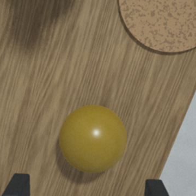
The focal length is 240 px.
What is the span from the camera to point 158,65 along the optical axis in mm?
224

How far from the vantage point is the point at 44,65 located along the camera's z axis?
0.713 feet

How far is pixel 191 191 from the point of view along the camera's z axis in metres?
0.257

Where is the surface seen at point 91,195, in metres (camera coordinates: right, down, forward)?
(-0.007, 0.100, 0.251)

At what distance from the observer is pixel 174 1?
208 mm

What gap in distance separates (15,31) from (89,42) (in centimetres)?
6.5

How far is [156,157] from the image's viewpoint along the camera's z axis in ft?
0.804

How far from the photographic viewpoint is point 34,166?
0.240 meters

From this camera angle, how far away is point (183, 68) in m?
0.226

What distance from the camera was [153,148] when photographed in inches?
9.56

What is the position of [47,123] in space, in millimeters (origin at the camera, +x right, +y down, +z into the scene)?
(-49, 24, 230)

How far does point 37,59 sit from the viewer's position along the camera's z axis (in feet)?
0.708

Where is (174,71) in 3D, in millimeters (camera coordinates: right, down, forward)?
(70, -25, 226)
